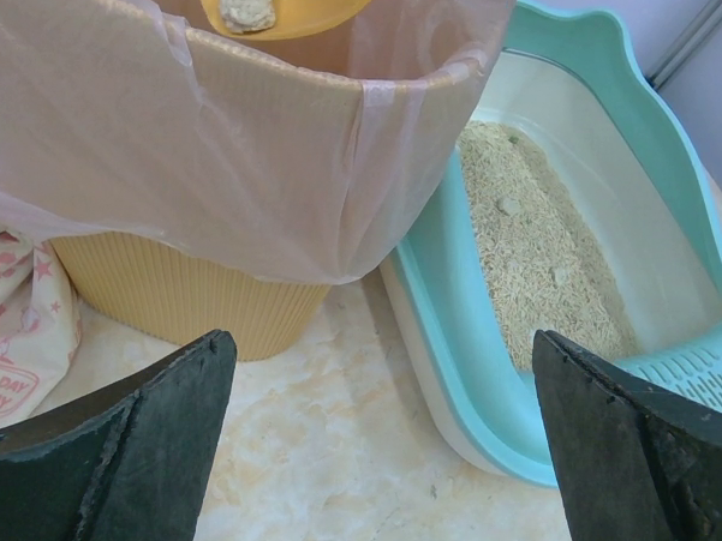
1. How far into the scene is the litter box at pixel (441, 349), counting from the camera? Round it.
roughly 14 in
2. What's the spatial distance between point (466, 420) and the grille at pixel (696, 377)? Round it.
roughly 8 in
3. Which is closest to the camera between the bin at pixel (183, 304) and the grille at pixel (696, 377)?
the bin
4. Compute the depth of point (429, 378) in camera coordinates. Round it.
roughly 15 in
5. What distance separates the scoop at pixel (285, 13) from the camera? Round it.
roughly 10 in
6. Which object, point (673, 241) or point (471, 22), has more distance to the camera?
point (673, 241)
7. For point (461, 149) and point (466, 420), how much farther from the camera is the first? Round it.
roughly 11 in
8. How far is point (186, 233) from where the picture was taken? Round it.
roughly 9 in
